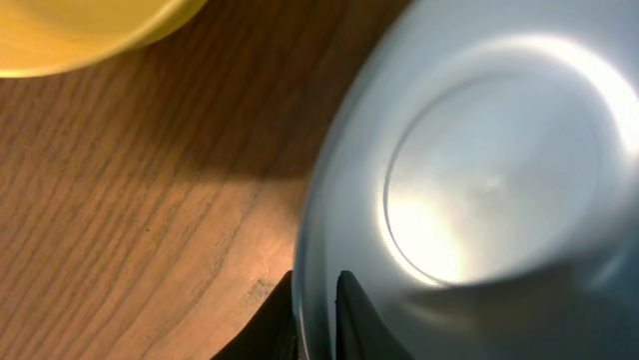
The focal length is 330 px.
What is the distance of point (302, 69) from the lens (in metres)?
0.12

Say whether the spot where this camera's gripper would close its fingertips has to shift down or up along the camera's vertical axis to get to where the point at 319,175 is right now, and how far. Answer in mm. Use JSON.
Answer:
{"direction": "up", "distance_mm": 36}

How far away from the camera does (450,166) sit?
12.5 cm

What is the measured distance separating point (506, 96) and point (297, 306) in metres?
0.11

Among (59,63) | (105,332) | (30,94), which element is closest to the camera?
(59,63)

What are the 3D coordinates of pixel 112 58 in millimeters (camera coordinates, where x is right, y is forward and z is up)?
(-74, 116, 43)

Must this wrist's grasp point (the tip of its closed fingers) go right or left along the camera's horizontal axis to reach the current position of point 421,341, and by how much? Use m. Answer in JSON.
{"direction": "right", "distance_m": 0.042}

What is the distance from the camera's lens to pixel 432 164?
0.410 ft

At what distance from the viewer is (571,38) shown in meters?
0.11

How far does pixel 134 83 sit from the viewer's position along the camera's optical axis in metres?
0.12

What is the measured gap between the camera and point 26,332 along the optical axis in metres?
0.14

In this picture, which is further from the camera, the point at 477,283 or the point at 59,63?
the point at 477,283

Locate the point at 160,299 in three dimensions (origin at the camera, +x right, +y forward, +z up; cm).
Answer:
(-6.9, 14.3, -5.4)

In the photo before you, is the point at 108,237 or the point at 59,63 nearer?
the point at 59,63

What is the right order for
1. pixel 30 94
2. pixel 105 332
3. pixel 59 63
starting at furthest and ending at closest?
pixel 105 332 → pixel 30 94 → pixel 59 63

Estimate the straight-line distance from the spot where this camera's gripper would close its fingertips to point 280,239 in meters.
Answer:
0.05

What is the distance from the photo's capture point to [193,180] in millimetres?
129

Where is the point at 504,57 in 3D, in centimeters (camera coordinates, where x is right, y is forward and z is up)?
(6.7, 11.5, 4.3)

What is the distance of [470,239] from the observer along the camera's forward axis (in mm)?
132

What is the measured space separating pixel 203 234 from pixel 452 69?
0.12m

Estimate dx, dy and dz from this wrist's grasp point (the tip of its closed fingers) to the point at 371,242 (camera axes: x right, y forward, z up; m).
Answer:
(0.022, 0.032, 0.010)

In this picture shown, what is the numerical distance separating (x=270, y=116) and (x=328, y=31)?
3.8cm

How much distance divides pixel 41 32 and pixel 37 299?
11.1 centimetres

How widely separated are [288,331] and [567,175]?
0.13 meters

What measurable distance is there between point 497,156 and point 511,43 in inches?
1.61

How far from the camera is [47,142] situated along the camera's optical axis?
0.12 metres
